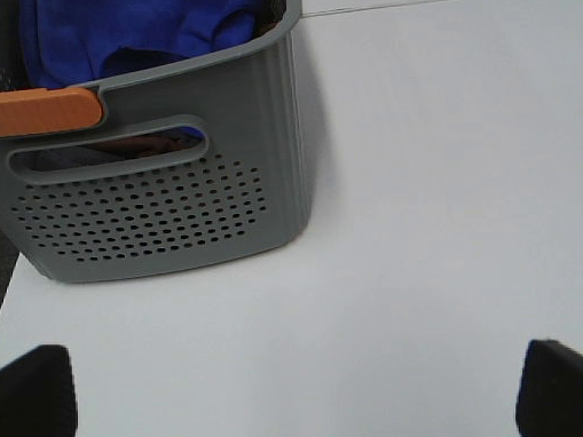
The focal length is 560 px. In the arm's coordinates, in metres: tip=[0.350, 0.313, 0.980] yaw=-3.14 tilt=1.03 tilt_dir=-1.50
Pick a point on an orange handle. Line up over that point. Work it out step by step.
Orange handle: pixel (20, 110)
Going straight down, the gripper lands: below the picture
Gap right in the picture ≈ -0.157 m
Gap up in the picture ≈ 0.192 m
Picture right, in the arm's axes = (cos(yaw), sin(yaw)) = (cos(-3.14), sin(-3.14)) = (-1.000, -0.002)
Picture up, in the arm's axes = (-sin(yaw), cos(yaw)) = (0.002, -1.000)
Move = gap right × picture right + gap up × picture up = -0.157 × (-1.000, -0.002) + 0.192 × (0.002, -1.000) = (0.157, -0.192) m
Goal = tip + move = (0.350, 0.313) + (0.157, -0.192) = (0.507, 0.121) m
Distance to move = √(0.157² + (-0.192)²) = 0.248 m
Lined up before moving (within 0.02 m)? 0.248 ≥ 0.02, so no
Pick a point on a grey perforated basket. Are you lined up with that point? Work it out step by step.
Grey perforated basket: pixel (163, 203)
Going straight down, the gripper lands: below the picture
Gap right in the picture ≈ -0.108 m
Gap up in the picture ≈ 0.208 m
Picture right, in the arm's axes = (cos(yaw), sin(yaw)) = (cos(-3.14), sin(-3.14)) = (-1.000, -0.002)
Picture up, in the arm's axes = (-sin(yaw), cos(yaw)) = (0.002, -1.000)
Move = gap right × picture right + gap up × picture up = -0.108 × (-1.000, -0.002) + 0.208 × (0.002, -1.000) = (0.108, -0.208) m
Goal = tip + move = (0.350, 0.313) + (0.108, -0.208) = (0.458, 0.105) m
Distance to move = √(0.108² + (-0.208)²) = 0.234 m
Lined up (within 0.02 m)? 0.234 ≥ 0.02, so no
